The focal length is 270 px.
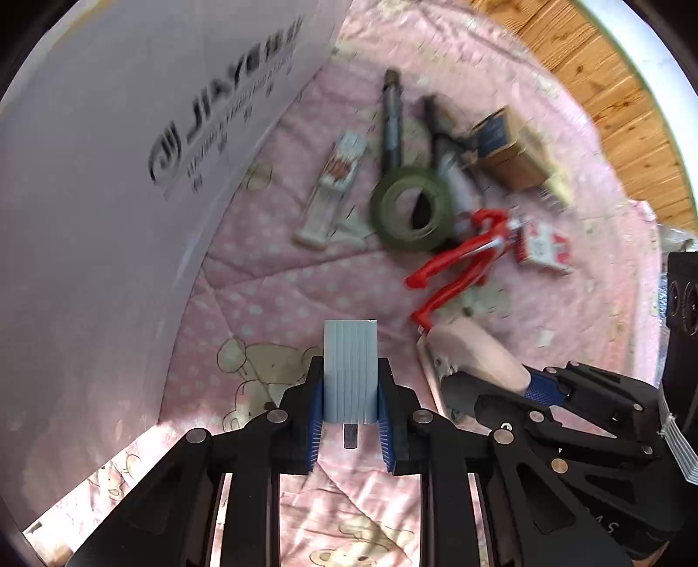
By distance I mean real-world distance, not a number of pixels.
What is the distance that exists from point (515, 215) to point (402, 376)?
6.90 inches

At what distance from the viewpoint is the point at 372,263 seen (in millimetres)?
158

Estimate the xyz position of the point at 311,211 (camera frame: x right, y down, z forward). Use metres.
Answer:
(-0.022, -0.050, 0.153)

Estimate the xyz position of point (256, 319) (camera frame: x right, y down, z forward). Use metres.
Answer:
(-0.049, 0.013, 0.137)

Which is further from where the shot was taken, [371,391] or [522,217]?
[522,217]

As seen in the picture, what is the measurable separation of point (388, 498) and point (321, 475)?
1.95 inches

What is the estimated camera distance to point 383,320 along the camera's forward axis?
6.04 inches

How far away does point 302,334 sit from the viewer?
14.1 centimetres

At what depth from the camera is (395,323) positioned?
155 mm

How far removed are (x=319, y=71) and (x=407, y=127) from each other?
0.312 ft

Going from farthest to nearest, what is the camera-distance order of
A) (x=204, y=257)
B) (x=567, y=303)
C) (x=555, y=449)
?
(x=567, y=303) > (x=204, y=257) > (x=555, y=449)

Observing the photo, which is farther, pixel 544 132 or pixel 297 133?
pixel 544 132

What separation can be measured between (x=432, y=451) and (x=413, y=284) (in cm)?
10.8

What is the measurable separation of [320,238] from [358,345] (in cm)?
7.6

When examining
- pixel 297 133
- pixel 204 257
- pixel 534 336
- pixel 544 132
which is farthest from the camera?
pixel 544 132

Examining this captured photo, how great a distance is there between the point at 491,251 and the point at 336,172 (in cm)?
11.5

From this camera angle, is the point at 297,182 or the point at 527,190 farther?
the point at 527,190

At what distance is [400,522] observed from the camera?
0.435ft

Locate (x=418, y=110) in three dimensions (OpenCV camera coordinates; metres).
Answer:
(0.062, -0.167, 0.193)

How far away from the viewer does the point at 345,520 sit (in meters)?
0.126

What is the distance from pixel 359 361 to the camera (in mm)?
99

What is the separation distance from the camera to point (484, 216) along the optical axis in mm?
175

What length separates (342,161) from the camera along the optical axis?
163 millimetres
